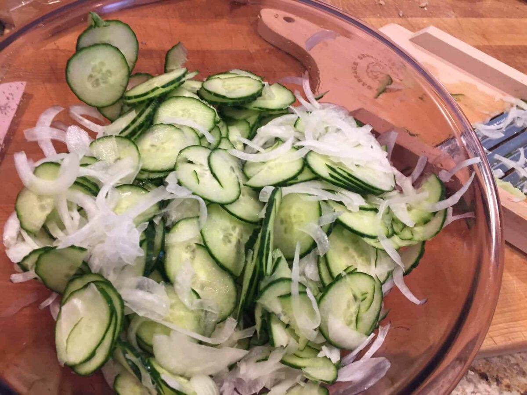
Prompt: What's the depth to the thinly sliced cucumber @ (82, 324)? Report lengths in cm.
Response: The distance between the lens and the thinly sliced cucumber @ (82, 324) is 36.2 centimetres.

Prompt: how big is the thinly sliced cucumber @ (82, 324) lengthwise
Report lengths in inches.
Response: The actual length of the thinly sliced cucumber @ (82, 324) is close to 2.0 inches.

